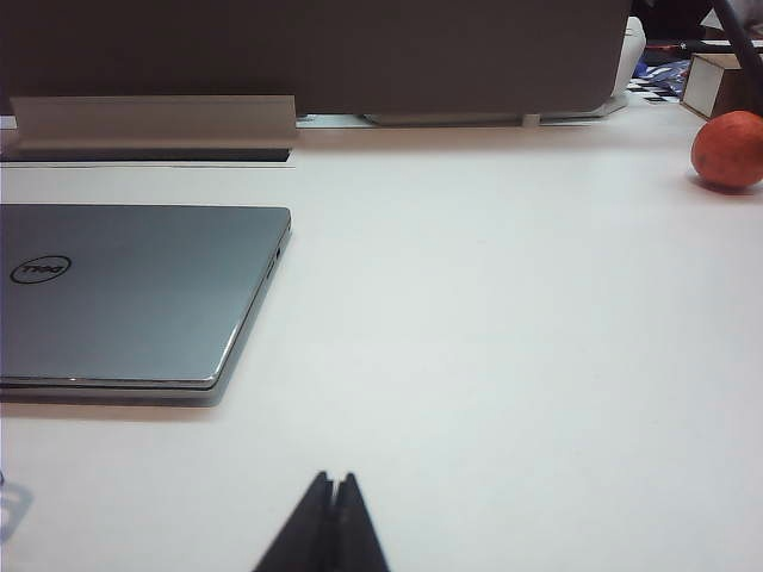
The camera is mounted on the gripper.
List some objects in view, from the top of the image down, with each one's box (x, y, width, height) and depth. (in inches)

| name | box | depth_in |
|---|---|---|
| black monitor | [0, 0, 631, 113] | 26.8 |
| cardboard box | [682, 54, 81, 65] | 29.4 |
| red round fruit | [691, 111, 72, 77] | 21.0 |
| gray laptop | [0, 204, 291, 201] | 14.1 |

